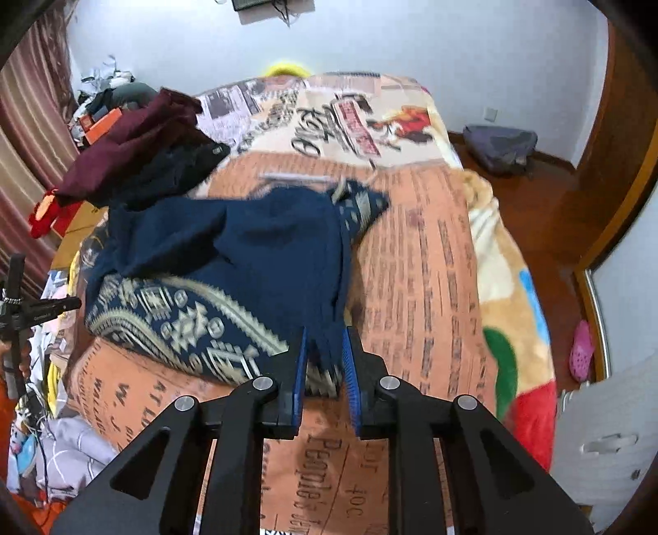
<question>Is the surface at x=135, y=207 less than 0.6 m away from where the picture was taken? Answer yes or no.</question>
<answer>Yes.</answer>
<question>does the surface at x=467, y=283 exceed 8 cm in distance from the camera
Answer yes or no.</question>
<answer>Yes.</answer>
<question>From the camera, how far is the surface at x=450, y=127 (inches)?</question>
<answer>48 in.</answer>
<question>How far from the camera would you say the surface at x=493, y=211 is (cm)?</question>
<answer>29 cm.</answer>
